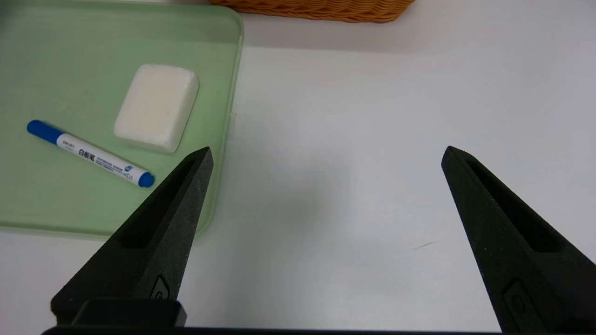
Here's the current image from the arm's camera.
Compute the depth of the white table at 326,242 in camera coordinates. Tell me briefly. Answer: In camera coordinates, the white table at 326,242 has a depth of 280 millimeters.
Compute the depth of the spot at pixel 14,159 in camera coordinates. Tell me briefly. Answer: In camera coordinates, the spot at pixel 14,159 has a depth of 311 millimeters.
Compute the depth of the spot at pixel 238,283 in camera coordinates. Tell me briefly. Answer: In camera coordinates, the spot at pixel 238,283 has a depth of 272 millimeters.
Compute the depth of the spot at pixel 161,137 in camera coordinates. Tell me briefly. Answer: In camera coordinates, the spot at pixel 161,137 has a depth of 284 millimeters.
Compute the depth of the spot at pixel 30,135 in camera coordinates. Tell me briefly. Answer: In camera coordinates, the spot at pixel 30,135 has a depth of 318 millimeters.
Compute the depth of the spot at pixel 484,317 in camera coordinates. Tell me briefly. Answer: In camera coordinates, the spot at pixel 484,317 has a depth of 257 millimeters.
